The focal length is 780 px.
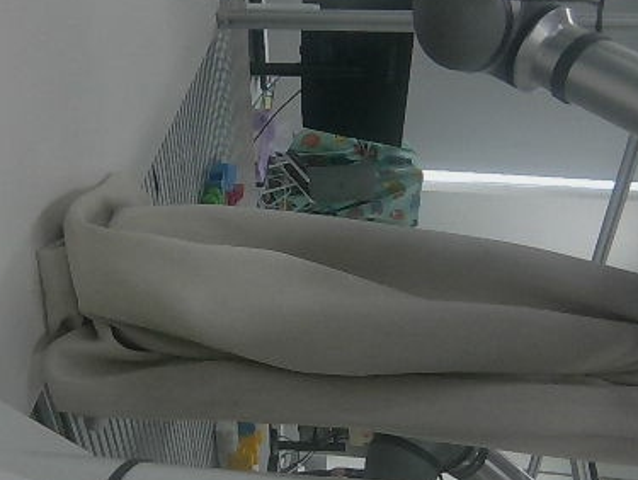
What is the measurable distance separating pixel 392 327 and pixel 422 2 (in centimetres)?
45.6

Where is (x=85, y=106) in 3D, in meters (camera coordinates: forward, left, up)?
(0.869, 0.262, 0.151)

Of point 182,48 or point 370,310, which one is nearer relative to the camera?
point 370,310

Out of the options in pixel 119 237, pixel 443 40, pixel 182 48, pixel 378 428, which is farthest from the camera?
pixel 182 48

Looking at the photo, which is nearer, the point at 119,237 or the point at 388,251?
the point at 119,237

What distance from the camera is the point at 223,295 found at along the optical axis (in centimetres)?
75.0

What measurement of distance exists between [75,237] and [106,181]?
187 mm

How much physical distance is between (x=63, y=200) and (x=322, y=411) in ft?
1.153

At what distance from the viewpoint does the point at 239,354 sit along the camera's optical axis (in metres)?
0.805

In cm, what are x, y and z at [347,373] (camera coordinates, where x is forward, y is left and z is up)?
(77.2, -2.8, -13.2)

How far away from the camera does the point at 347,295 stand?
78.2 cm

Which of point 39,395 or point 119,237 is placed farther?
point 39,395

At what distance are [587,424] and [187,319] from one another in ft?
1.299

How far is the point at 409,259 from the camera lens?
0.834 metres

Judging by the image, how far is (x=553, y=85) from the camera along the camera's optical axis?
40.23 inches

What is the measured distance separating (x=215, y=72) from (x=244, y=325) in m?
0.877

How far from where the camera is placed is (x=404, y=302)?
78.7 centimetres

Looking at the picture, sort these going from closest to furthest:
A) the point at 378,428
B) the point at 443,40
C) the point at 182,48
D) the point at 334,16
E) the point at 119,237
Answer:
the point at 119,237, the point at 378,428, the point at 443,40, the point at 182,48, the point at 334,16

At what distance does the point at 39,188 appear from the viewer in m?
0.761

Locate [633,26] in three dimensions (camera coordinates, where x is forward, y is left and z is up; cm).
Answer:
(143.9, -54.5, 37.1)

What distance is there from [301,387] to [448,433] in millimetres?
153

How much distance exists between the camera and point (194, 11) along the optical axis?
133.9 centimetres

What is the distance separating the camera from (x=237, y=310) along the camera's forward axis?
75.1 centimetres
